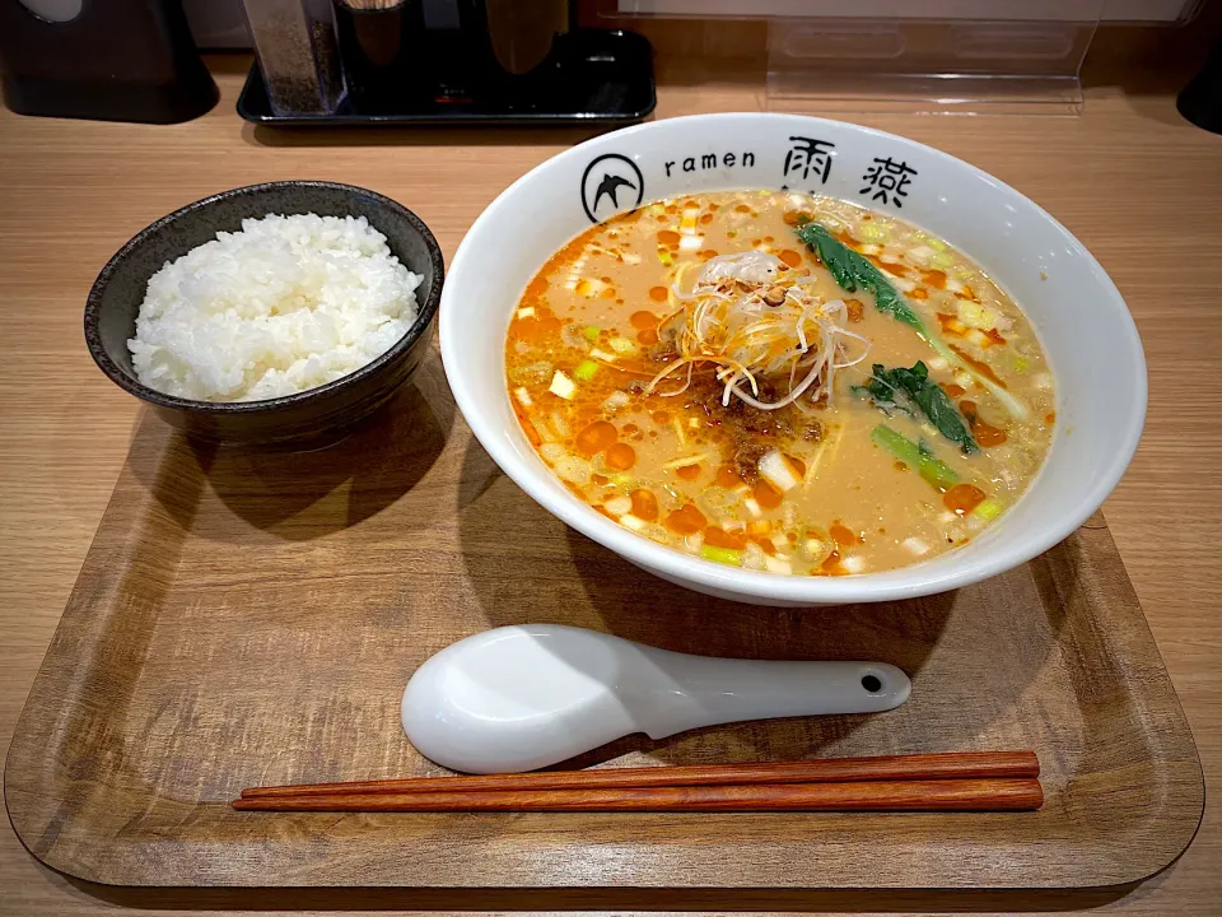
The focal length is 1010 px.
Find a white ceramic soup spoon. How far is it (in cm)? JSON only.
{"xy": [609, 693], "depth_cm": 28.0}
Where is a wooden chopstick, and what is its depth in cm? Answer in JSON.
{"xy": [691, 799], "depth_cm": 27.0}
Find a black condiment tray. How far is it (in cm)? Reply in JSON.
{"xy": [544, 98], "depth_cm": 50.5}
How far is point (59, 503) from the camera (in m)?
0.34
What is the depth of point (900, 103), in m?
0.52
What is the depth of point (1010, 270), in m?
0.34
